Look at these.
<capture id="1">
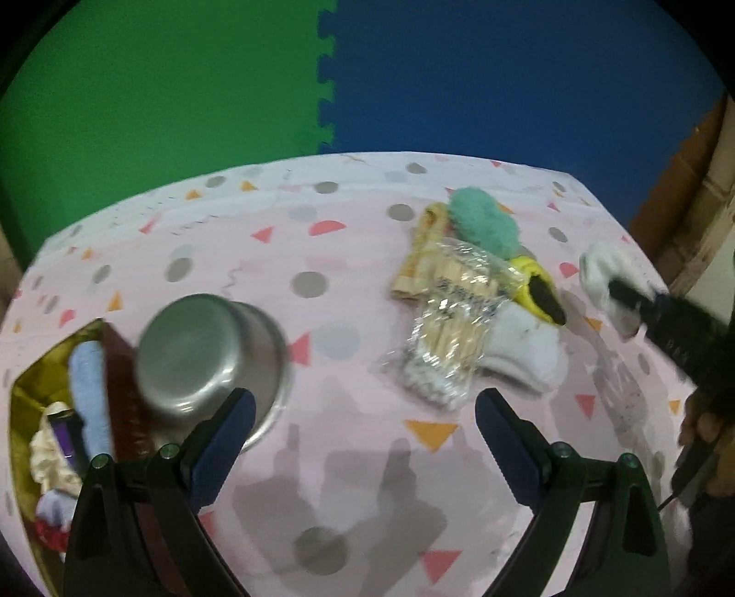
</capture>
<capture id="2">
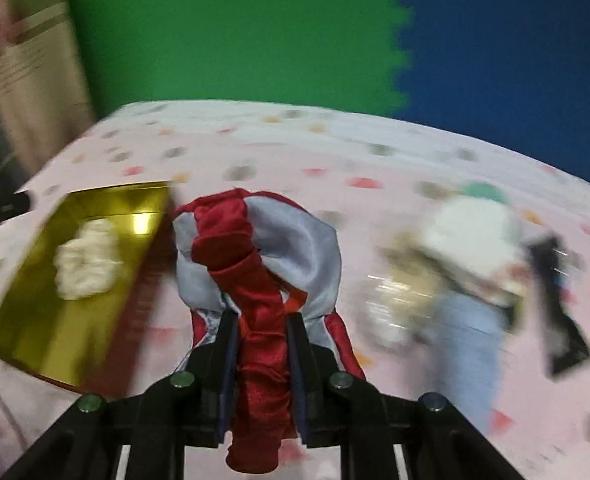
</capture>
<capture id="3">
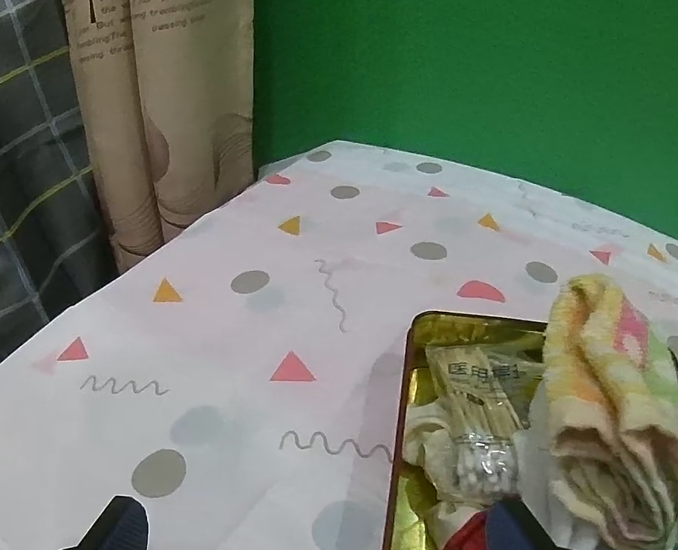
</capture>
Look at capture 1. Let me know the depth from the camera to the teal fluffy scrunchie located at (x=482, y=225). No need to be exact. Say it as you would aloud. two hundred twenty-six millimetres
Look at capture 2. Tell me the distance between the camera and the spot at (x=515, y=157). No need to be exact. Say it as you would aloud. four hundred seven millimetres
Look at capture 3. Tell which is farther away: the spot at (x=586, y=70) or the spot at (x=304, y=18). the spot at (x=304, y=18)
